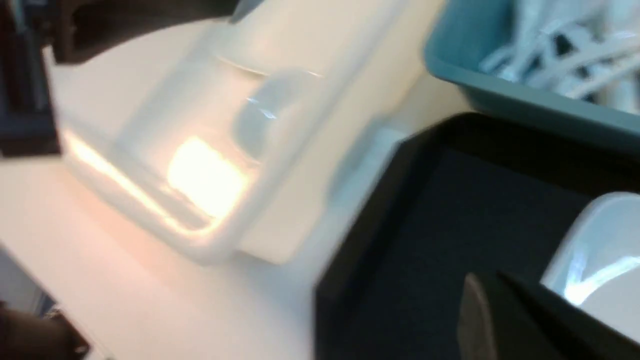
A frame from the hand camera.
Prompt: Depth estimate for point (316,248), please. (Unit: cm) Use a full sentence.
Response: The z-distance from the camera to point (316,248) is 47.2 centimetres.

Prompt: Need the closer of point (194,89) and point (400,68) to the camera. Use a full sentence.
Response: Of the two, point (194,89) and point (400,68), the one nearest the camera is point (400,68).

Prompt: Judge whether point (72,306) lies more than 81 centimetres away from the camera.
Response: No.

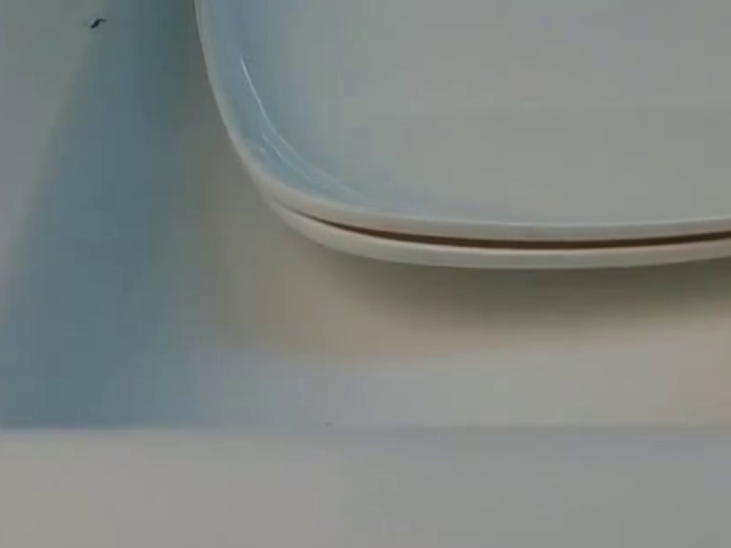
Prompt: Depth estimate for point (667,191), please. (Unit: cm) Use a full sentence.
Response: The z-distance from the camera to point (667,191) is 41.4 centimetres.

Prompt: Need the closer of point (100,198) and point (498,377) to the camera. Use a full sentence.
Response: Of the two, point (100,198) and point (498,377), the one nearest the camera is point (498,377).

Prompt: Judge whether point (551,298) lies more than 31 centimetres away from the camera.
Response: Yes.

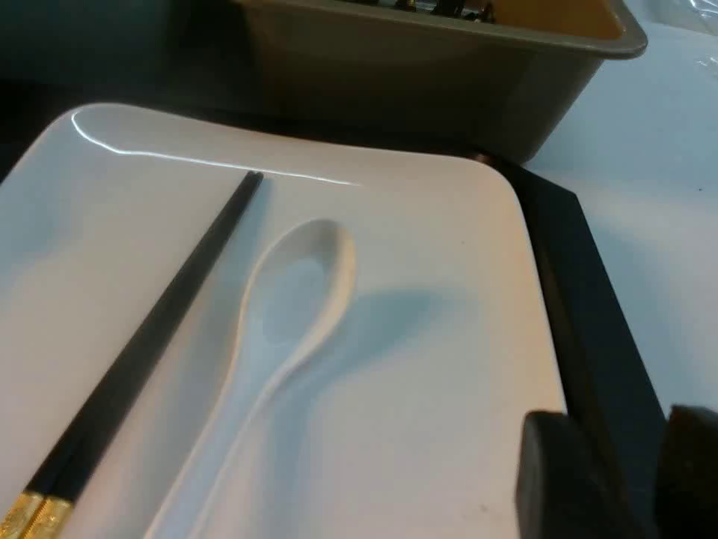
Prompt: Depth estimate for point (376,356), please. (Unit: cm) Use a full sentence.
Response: The z-distance from the camera to point (376,356) is 26.9 centimetres.

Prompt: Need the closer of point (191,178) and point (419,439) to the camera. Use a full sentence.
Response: Of the two, point (191,178) and point (419,439), the one nearest the camera is point (419,439).

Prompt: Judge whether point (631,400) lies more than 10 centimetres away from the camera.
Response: Yes.

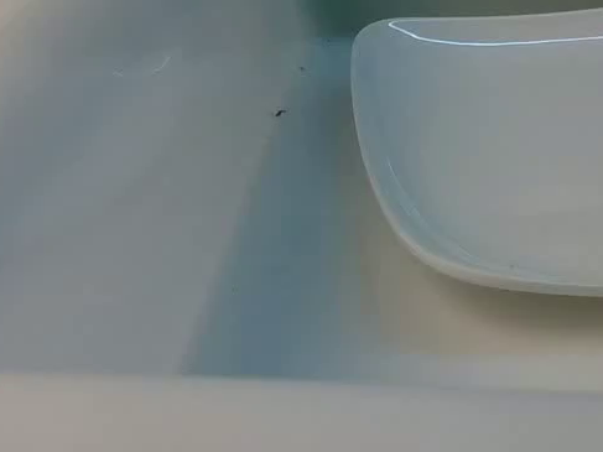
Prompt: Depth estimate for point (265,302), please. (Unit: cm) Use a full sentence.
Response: The z-distance from the camera to point (265,302) is 41.0 centimetres.

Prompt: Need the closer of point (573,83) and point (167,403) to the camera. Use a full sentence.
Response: Of the two, point (573,83) and point (167,403), the one nearest the camera is point (167,403).

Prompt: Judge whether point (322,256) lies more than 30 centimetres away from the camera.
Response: Yes.

